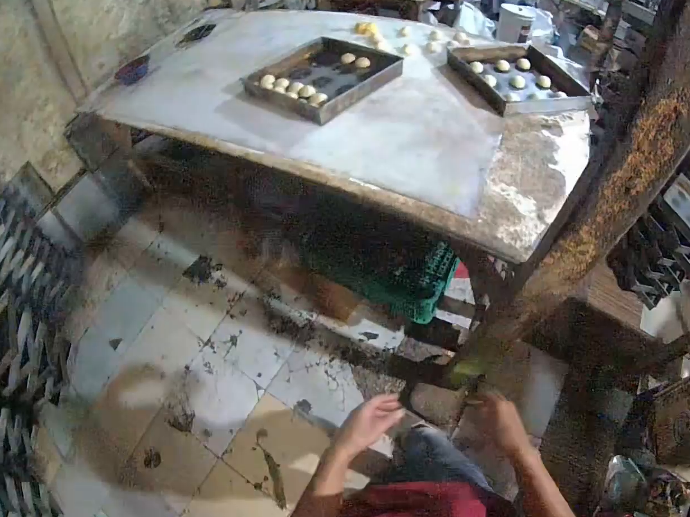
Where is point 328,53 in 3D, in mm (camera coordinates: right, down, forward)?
(-84, -813, 1191)

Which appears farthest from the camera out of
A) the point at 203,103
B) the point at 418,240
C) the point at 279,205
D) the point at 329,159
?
the point at 279,205

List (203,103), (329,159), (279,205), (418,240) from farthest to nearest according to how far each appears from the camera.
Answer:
(279,205) → (418,240) → (203,103) → (329,159)

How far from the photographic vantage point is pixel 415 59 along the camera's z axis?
1142mm

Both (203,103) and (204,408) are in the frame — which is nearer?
(203,103)

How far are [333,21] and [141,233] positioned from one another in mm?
1785

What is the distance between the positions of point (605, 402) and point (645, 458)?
0.33 m

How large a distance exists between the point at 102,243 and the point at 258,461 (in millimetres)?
1965

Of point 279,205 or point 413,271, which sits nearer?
point 413,271

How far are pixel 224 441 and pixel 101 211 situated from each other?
1843 millimetres

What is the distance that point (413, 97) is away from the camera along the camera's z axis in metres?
1.01

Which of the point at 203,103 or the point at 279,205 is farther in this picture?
the point at 279,205

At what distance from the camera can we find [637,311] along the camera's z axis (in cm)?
139.9

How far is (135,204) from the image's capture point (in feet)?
6.65

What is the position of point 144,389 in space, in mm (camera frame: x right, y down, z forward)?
(-1053, 655, 1472)

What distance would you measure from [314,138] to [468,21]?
9.908ft

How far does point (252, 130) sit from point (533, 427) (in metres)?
1.63

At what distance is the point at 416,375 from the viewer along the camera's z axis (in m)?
1.41

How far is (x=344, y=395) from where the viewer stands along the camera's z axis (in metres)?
1.44

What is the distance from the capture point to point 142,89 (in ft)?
4.31

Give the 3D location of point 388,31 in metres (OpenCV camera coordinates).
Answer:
(0.160, -0.981, 1.246)

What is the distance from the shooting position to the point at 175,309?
5.709 ft

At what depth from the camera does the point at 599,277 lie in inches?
58.30
